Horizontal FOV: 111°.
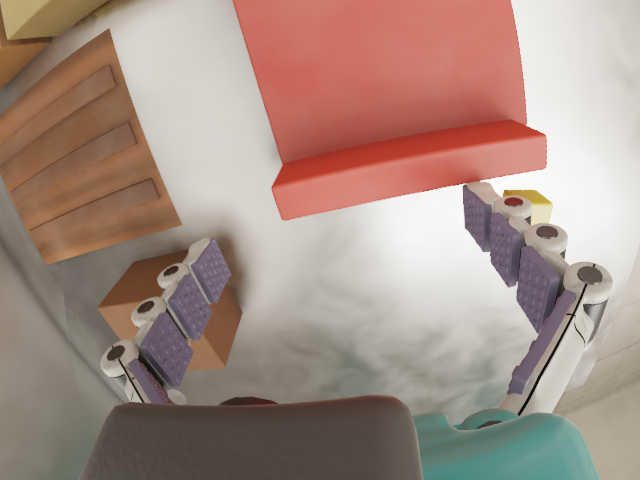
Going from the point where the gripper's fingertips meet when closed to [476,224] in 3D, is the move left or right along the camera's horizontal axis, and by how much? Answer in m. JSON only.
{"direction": "right", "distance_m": 0.056}

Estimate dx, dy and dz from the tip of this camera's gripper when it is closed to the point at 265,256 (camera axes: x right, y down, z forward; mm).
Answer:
(-54, 18, 123)

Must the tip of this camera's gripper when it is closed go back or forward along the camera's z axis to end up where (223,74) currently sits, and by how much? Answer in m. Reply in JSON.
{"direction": "forward", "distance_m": 0.050}

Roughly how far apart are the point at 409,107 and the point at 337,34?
0.051 metres

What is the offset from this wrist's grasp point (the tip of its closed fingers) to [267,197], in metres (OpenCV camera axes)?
(-0.048, -0.028, 0.096)

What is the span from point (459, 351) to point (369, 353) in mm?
102

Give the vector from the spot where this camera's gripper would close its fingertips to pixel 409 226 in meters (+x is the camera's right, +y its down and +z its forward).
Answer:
(0.062, -0.007, 0.103)

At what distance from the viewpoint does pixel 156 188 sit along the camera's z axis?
0.797ft

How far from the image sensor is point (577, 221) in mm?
240

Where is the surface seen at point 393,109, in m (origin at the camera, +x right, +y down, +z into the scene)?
(0.037, -0.065, 0.153)

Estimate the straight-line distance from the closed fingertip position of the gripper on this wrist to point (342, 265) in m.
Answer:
0.127

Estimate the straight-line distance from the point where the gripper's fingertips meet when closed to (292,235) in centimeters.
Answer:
11.6

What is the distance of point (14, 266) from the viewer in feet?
0.974

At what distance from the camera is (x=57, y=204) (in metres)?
0.255

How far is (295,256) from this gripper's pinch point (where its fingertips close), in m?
0.126

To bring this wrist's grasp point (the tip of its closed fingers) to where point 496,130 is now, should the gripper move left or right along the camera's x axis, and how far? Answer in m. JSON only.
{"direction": "right", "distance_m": 0.076}

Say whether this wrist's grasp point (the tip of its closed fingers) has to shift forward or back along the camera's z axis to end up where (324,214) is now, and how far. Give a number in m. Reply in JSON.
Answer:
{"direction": "forward", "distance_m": 0.101}

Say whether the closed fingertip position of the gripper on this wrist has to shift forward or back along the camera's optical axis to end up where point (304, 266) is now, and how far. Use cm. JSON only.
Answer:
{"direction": "forward", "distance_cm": 12.6}

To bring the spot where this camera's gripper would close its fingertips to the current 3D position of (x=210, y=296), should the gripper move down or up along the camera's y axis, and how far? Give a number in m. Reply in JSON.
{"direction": "down", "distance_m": 0.029}

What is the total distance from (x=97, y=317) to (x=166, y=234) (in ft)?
0.596
